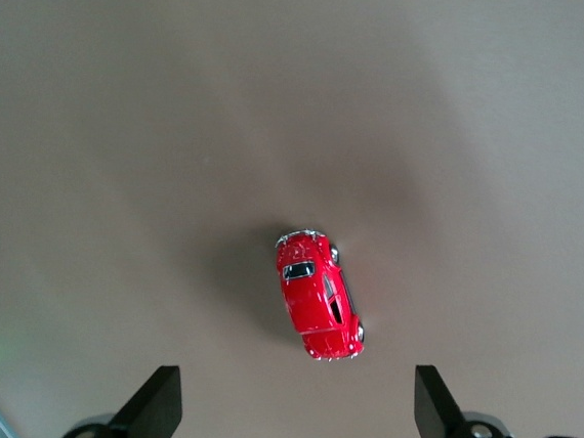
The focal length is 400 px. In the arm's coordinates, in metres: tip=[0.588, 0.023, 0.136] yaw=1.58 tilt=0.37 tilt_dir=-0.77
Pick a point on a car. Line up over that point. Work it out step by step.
Car: at (326, 320)
Where the gripper would land: (358, 245)
Gap right in the picture ≈ -0.013 m
Gap up in the picture ≈ -0.038 m
Picture right, in the arm's axes = (cos(yaw), sin(yaw)) = (cos(1.58), sin(1.58)) = (-0.009, 1.000)
Picture up, in the arm's axes = (-sin(yaw), cos(yaw)) = (-1.000, -0.009)
Move = gap right * picture right + gap up * picture up = -0.013 * (-0.009, 1.000) + (-0.038) * (-1.000, -0.009) = (0.038, -0.013) m
Goal = tip + move = (0.588, 0.023) + (0.038, -0.013) = (0.626, 0.010) m
Distance to move = sqrt(0.038^2 + (-0.013)^2) = 0.040 m
Lined up before moving (within 0.02 m)? 0.040 >= 0.02, so no
